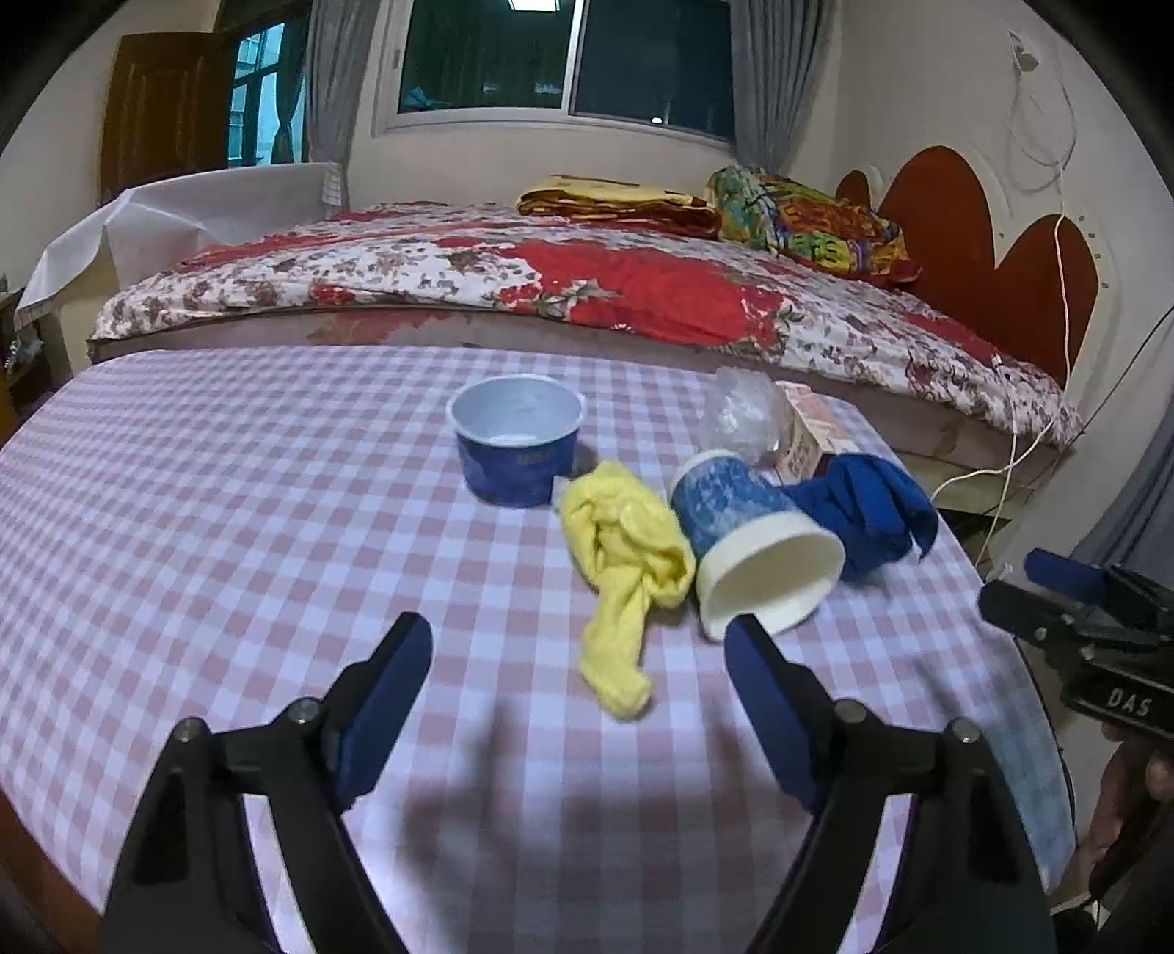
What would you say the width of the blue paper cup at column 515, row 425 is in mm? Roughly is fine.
~65 mm
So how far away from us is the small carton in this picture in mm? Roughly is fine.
~265 mm
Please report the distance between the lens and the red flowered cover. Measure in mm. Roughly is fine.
~457 mm
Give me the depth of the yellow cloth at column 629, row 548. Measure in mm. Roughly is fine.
~187 mm
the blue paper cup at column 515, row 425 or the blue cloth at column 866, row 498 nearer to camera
the blue cloth
